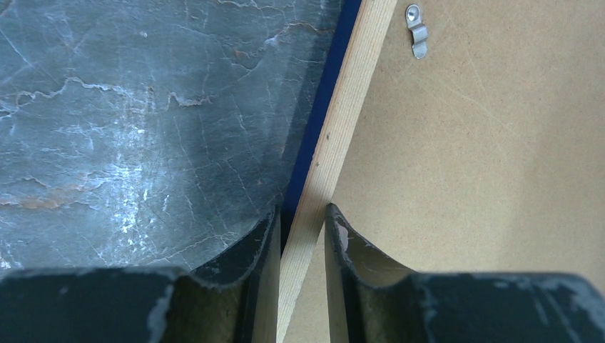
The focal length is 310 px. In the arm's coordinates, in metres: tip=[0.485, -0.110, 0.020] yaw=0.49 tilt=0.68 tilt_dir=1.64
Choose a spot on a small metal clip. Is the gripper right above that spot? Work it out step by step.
Small metal clip: at (419, 28)
Spot straight below the gripper: (303, 211)
Gap right in the picture: about 0.052 m
Gap up in the picture: about 0.082 m
Picture right, in the arm's axes = (cos(yaw), sin(yaw)) = (cos(0.49), sin(0.49)) = (0.882, 0.471)
Picture up, in the arm's axes = (-sin(yaw), cos(yaw)) = (-0.471, 0.882)
Move = gap right * picture right + gap up * picture up = 0.052 * (0.882, 0.471) + 0.082 * (-0.471, 0.882) = (0.007, 0.097) m
New position = tip + move = (0.485, -0.110) + (0.007, 0.097) = (0.492, -0.013) m
Length of the move = sqrt(0.007^2 + 0.097^2) = 0.097 m
Lined up (within 0.02 m)? 0.097 >= 0.02, so no
